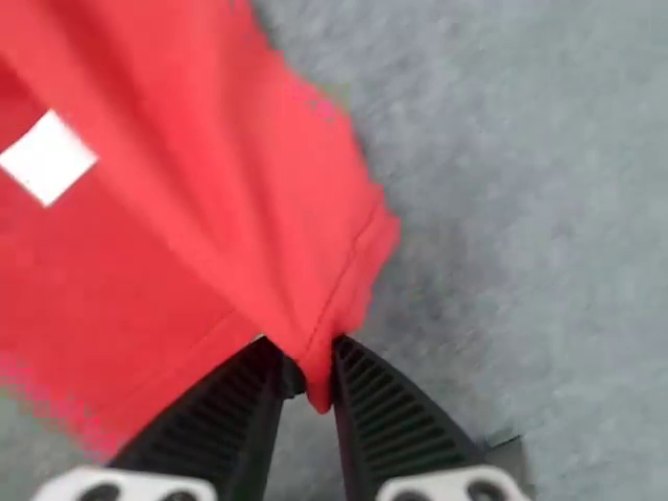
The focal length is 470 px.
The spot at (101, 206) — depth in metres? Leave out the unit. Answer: 0.175
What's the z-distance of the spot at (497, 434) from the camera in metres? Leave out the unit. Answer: 0.282
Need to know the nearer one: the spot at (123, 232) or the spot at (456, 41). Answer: spot at (123, 232)
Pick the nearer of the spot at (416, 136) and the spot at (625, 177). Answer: spot at (416, 136)
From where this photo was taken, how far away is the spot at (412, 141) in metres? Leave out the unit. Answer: 0.232
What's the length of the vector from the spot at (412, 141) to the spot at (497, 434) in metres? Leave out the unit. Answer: 0.181
